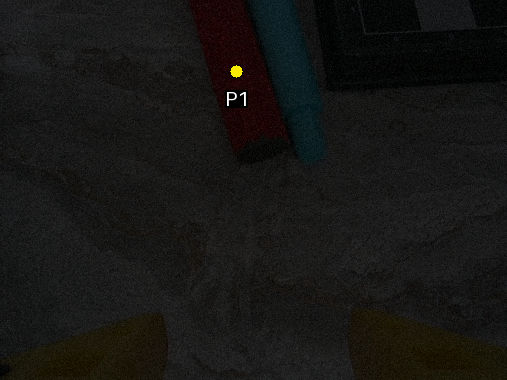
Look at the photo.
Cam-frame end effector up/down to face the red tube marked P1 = Up.
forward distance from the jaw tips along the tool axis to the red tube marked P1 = 18 cm.
